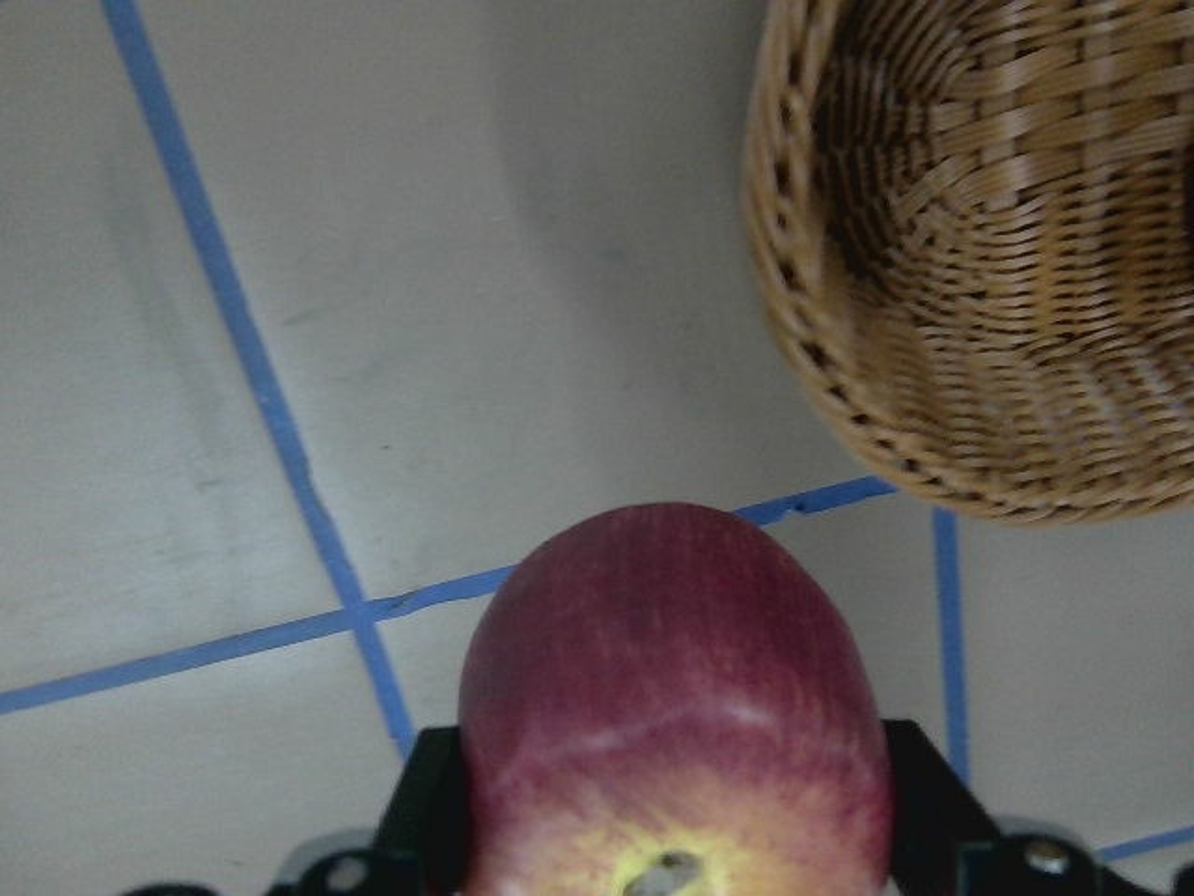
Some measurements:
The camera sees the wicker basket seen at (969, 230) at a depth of 29.8 centimeters.
